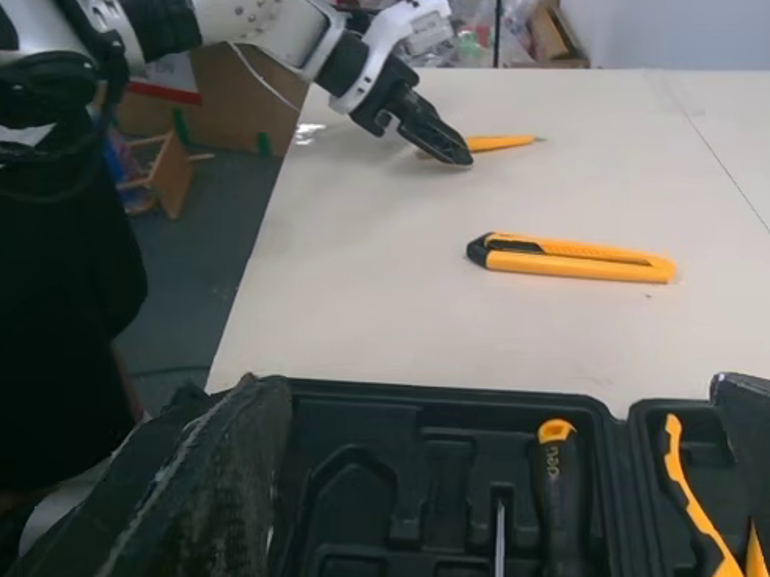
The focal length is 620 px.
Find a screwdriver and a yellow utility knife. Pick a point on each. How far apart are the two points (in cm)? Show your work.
Screwdriver: pixel (561, 483), depth ≈ 27.7 cm
Yellow utility knife: pixel (509, 252), depth ≈ 42.7 cm
Gap in the image plane ≈ 12.3 cm
Depth gap = 42.7 - 27.7 = 15.0 cm
Straight-line distance = sqrt(gap in the image plane^2 + depth gap^2) = sqrt(12.3^2 + 15.0^2) = 19.4 cm
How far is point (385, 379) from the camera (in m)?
0.351
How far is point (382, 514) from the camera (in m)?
0.279
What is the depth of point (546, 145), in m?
0.558
